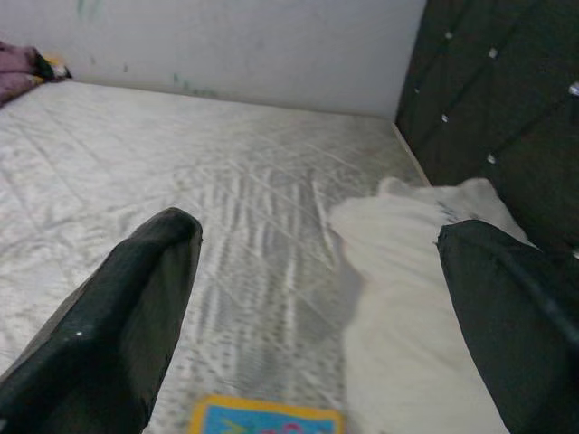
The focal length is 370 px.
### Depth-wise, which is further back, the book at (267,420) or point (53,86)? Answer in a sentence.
It's point (53,86).

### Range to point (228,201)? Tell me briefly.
About 85.9 centimeters.

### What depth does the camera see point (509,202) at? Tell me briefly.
Roughly 67.2 centimeters from the viewpoint.

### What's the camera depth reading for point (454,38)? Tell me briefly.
Approximately 95.5 centimeters.

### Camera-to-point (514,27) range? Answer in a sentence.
I'd estimate 71.4 centimeters.

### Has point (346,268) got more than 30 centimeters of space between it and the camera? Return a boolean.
True

